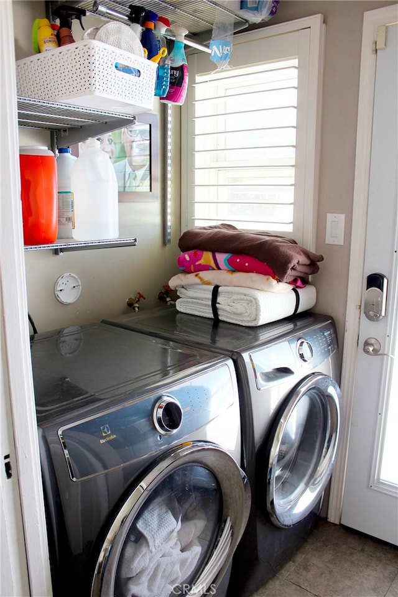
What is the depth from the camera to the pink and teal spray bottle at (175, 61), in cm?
187.3
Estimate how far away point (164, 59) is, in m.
1.729
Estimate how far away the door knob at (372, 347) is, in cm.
200.0
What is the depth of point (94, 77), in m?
1.333
